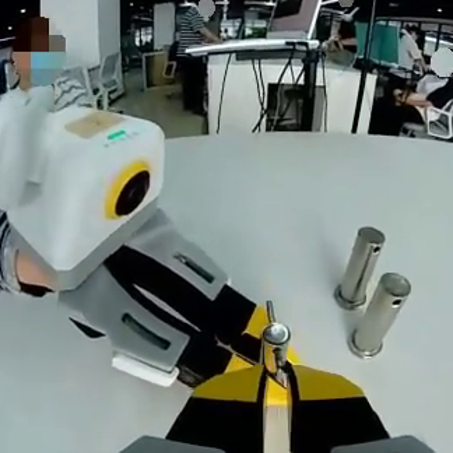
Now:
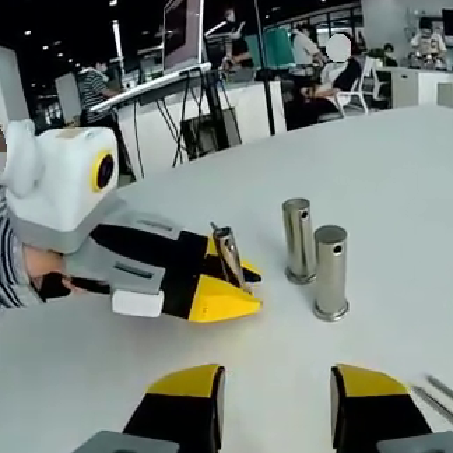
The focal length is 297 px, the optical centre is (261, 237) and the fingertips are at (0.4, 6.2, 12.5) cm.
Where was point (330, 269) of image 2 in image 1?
[382, 314]
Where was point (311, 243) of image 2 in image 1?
[372, 281]
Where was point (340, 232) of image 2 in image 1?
[405, 285]
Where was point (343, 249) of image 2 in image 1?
[401, 303]
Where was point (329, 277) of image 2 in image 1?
[378, 320]
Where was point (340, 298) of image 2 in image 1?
[377, 340]
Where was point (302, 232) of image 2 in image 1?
[367, 264]
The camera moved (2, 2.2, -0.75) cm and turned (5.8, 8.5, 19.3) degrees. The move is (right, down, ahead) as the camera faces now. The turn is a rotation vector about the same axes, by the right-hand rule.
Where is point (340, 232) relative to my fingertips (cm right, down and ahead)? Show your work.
In image 1: (405, 285)
Lens distortion: significant, but it mostly cancels in the depth
Corrected for the turn = (405, 285) rotated by (-5.8, -8.5, -19.3) degrees = (368, 271)
Shift in y = 271 - 232 = 39 px
Pixels from centre = 271 - 237 = 34 px
Depth = (focal length * move down - pixels from centre * move ahead) / shift = (297 * 2.2 - 34 * (-0.75)) / 39 = (653.4 - (-25.5)) / 39 = 678.9 / 39 = 17.4 cm
Right of the camera: about 4.8 cm
Down from the camera: about -0.3 cm
Offset = (right, down, depth) - fingertips = (4.8, -0.3, 17.4) - (0.4, 6.2, 12.5) = (4.4, -6.5, 4.9) cm
Would the fingertips close on that exact spot? no
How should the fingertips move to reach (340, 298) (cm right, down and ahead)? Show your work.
In image 1: (377, 340)
Lens distortion: too large to triangulate
Depth by eye: about 19.0 cm
Right of the camera: about 5.3 cm
Down from the camera: about 4.1 cm
Offset = (right, down, depth) - fingertips = (5.3, 4.1, 19.0) - (0.4, 6.2, 12.5) = (4.9, -2.1, 6.5) cm
Would the fingertips close on that exact spot? no
